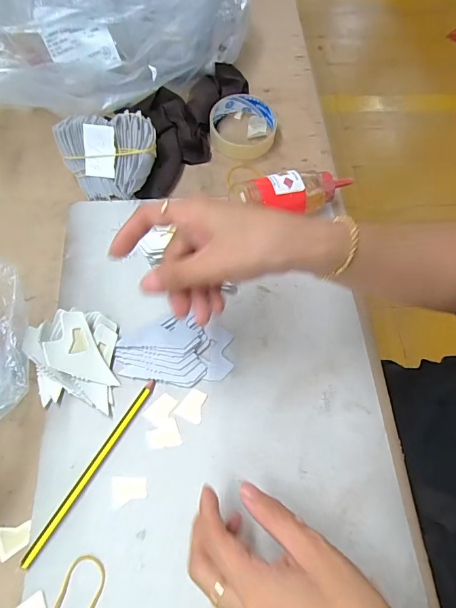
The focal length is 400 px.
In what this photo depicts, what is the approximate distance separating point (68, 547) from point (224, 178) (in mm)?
400

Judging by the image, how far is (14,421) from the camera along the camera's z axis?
0.358m

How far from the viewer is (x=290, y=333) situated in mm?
404

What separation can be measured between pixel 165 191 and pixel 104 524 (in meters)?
0.346

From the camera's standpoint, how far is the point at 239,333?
400mm

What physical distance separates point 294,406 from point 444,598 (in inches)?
7.17

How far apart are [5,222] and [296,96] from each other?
0.408 m

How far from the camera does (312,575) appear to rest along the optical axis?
23.2 cm

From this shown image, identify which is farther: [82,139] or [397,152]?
[397,152]

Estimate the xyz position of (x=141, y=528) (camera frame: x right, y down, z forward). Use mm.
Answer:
(-69, 180, 324)

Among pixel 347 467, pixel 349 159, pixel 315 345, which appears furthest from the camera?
pixel 349 159

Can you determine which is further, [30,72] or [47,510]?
[30,72]

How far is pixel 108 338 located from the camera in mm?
379

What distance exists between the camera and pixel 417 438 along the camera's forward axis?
1.262 feet

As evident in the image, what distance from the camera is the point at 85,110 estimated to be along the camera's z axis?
1.547ft

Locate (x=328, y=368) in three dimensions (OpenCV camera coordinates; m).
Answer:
(0.097, 0.062, 0.388)

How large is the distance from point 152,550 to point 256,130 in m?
0.472

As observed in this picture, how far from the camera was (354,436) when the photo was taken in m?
0.363

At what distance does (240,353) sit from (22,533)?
231 mm

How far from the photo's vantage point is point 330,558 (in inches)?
9.37

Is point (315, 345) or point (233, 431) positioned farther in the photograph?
point (315, 345)

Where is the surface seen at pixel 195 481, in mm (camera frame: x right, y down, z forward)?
(-27, 150, 342)

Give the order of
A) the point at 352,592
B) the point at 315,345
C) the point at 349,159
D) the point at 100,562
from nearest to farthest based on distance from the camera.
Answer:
the point at 352,592, the point at 100,562, the point at 315,345, the point at 349,159
